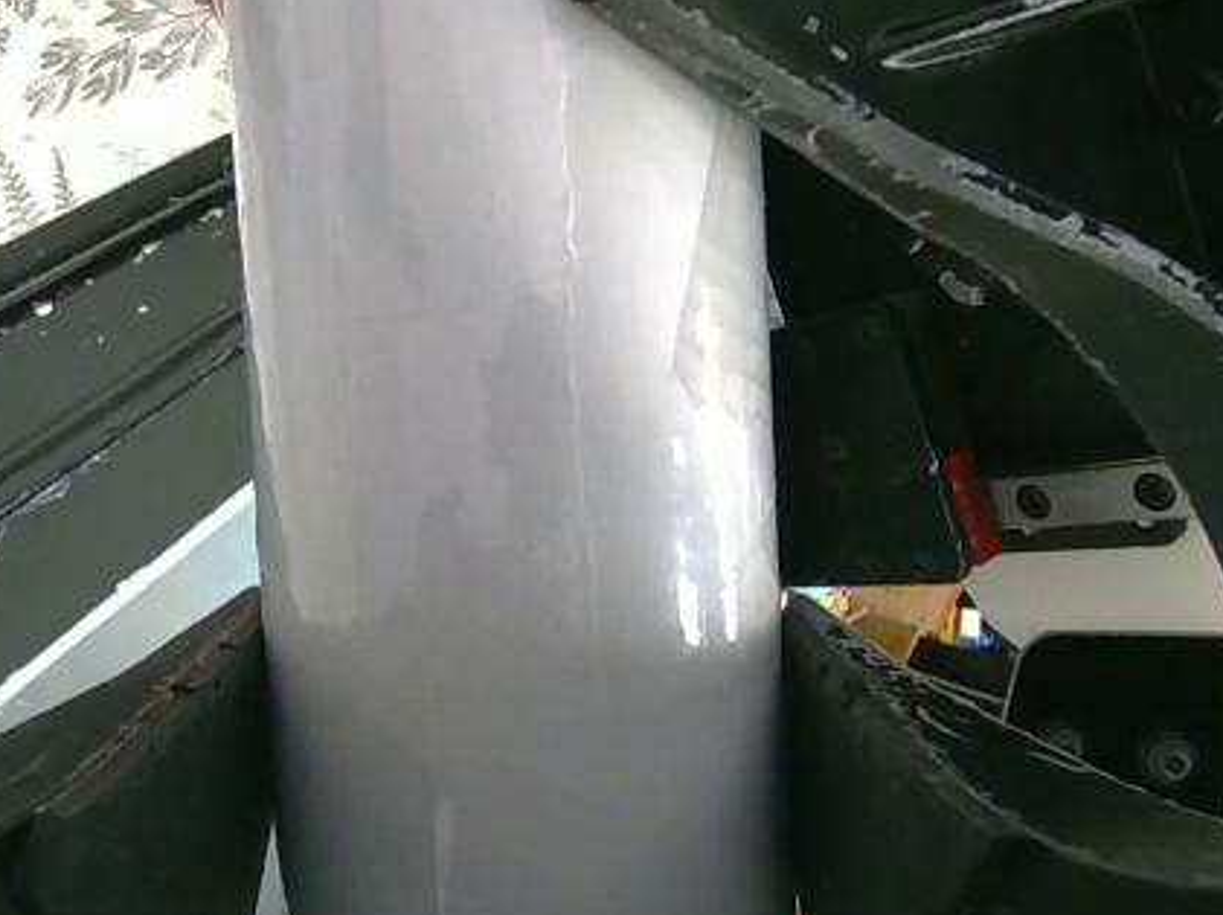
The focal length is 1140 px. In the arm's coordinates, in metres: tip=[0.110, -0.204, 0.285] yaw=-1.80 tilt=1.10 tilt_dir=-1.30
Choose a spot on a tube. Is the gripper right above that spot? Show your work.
Tube: pixel (501, 222)
Spot straight below the gripper: left of the picture
Offset right in the picture ~ -0.020 m (measured parallel to the ground, though from here the point appears right of the landing spot)
Offset up in the picture ~ 0.056 m
Picture right, in the arm's axes = (cos(yaw), sin(yaw)) = (cos(-1.80), sin(-1.80)) = (-0.227, -0.974)
Picture up, in the arm's axes = (-sin(yaw), cos(yaw)) = (0.974, -0.227)
Move = offset right * picture right + offset up * picture up = -0.020 * (-0.227, -0.974) + 0.056 * (0.974, -0.227) = (0.059, 0.007) m
Target = tip + move = (0.110, -0.204) + (0.059, 0.007) = (0.169, -0.197) m
Distance to move = sqrt(0.059**2 + 0.007**2) = 0.059 m
Lined up (within 0.02 m)? 0.059 >= 0.02, so no
